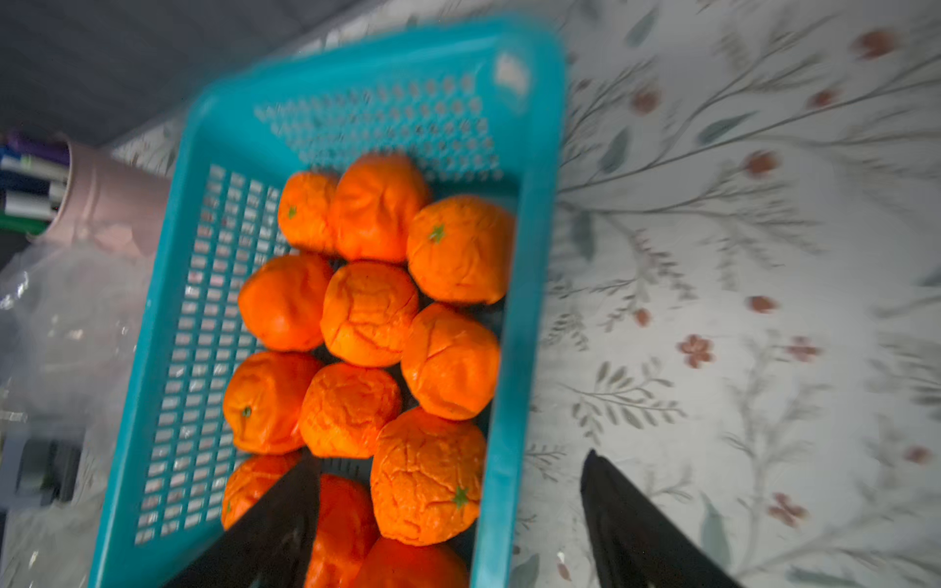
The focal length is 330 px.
Q: Which one's closer to the fingers, the teal basket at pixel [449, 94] or the smaller orange at pixel [452, 348]? Reply in plain English.
A: Go with the smaller orange.
